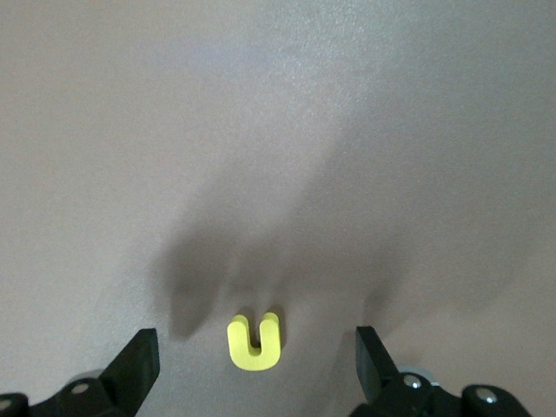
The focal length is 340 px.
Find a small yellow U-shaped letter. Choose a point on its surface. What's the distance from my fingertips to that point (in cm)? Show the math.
Where the fingertips would meet: at (257, 332), depth: about 16.4 cm
Small yellow U-shaped letter: at (249, 358), depth: about 15.2 cm
Ahead = object depth - fingertip depth = 15.2 - 16.4 = -1.2 cm
Right of the fingertips: about -0.3 cm
Down from the fingertips: about 0.8 cm
Total distance = sqrt(ahead^2 + right^2 + down^2) = sqrt((-1.2)^2 + (-0.3)^2 + 0.8^2) = 1.5 cm
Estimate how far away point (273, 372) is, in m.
0.16
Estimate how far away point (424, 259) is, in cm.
15.2
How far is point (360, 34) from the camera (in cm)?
14.3
